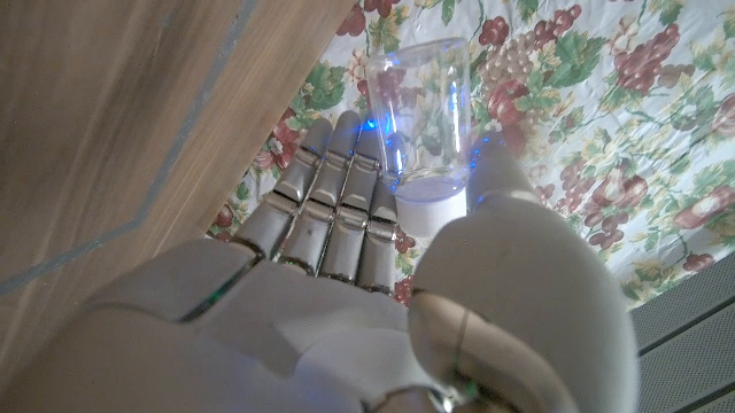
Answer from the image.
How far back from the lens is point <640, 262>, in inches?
21 in.

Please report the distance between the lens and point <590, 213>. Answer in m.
0.51 m.

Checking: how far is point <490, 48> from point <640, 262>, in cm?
52 cm.

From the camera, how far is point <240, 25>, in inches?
8 in.

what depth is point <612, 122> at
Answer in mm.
445 mm.

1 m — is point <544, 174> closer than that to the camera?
Yes.

